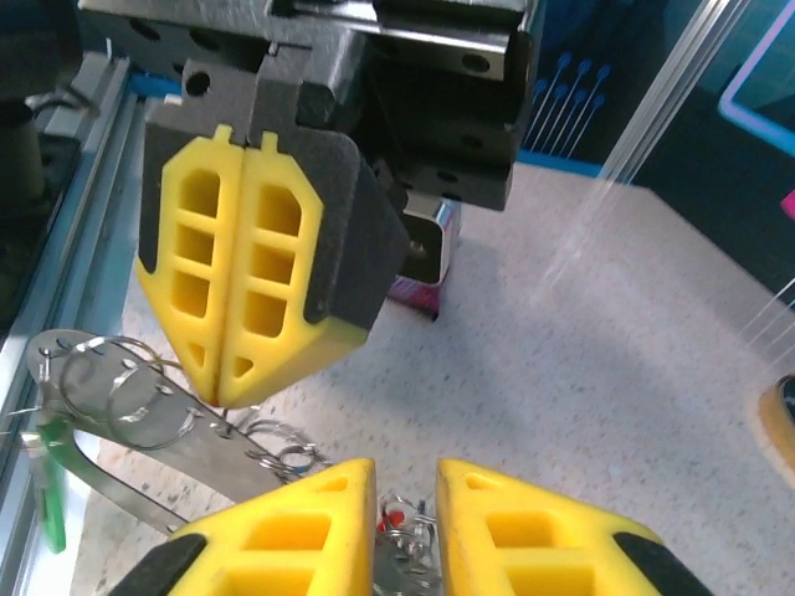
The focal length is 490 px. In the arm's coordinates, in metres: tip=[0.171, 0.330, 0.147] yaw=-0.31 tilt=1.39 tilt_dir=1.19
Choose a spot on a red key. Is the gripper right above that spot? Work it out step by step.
Red key: at (395, 517)
Going straight down, the gripper lands: below the picture
Error right in the picture ≈ 0.038 m
Error up in the picture ≈ 0.067 m
Picture right, in the arm's axes = (cos(yaw), sin(yaw)) = (cos(-0.31), sin(-0.31)) = (0.952, -0.305)
Picture up, in the arm's axes = (-sin(yaw), cos(yaw)) = (0.305, 0.952)
Move = error right * picture right + error up * picture up = 0.038 * (0.952, -0.305) + 0.067 * (0.305, 0.952) = (0.057, 0.052) m
Target = tip + move = (0.171, 0.330) + (0.057, 0.052) = (0.228, 0.382) m
Distance to move = sqrt(0.057^2 + 0.052^2) = 0.077 m
Lined up (within 0.02 m)? 0.077 >= 0.02, so no
